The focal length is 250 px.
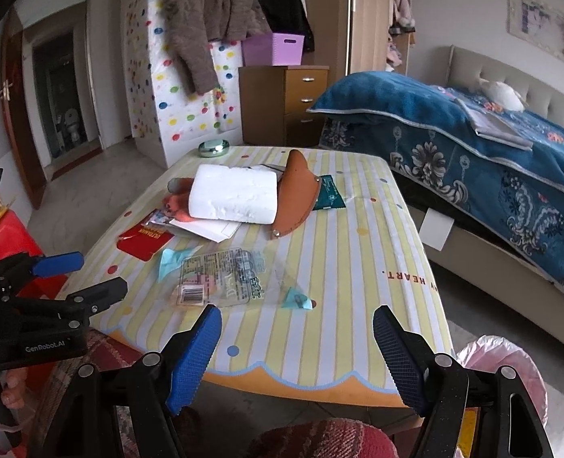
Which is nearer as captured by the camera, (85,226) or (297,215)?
(297,215)

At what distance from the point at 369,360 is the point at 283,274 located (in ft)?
0.382

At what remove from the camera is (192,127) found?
56.44 inches

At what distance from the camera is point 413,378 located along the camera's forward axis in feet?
0.204

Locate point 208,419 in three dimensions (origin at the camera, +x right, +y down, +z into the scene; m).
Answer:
(-0.185, 0.447, 0.448)

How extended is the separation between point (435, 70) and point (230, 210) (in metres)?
2.585

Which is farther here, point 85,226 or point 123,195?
point 123,195

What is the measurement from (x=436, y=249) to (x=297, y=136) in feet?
3.953

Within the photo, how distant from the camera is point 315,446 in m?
0.117

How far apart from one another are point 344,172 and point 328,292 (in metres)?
0.270

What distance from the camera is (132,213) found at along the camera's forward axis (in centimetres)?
34.5

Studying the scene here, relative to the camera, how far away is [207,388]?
1.680 feet

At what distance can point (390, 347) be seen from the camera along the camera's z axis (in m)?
0.085

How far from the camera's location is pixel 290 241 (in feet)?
0.931

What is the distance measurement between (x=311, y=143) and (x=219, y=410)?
1.606 meters

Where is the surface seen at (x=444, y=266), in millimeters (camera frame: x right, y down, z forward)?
(468, 102, 605)

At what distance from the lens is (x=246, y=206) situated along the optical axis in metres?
0.275

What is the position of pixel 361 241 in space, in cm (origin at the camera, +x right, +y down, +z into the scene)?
(9.3, 1.4, 28.2)

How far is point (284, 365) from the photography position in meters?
0.169

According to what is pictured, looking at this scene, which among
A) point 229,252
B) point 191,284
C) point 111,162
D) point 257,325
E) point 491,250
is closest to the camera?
point 257,325

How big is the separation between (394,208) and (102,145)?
3.168 meters

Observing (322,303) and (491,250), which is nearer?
(322,303)

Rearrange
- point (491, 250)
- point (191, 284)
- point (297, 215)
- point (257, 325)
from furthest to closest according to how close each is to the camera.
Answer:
point (491, 250), point (297, 215), point (191, 284), point (257, 325)
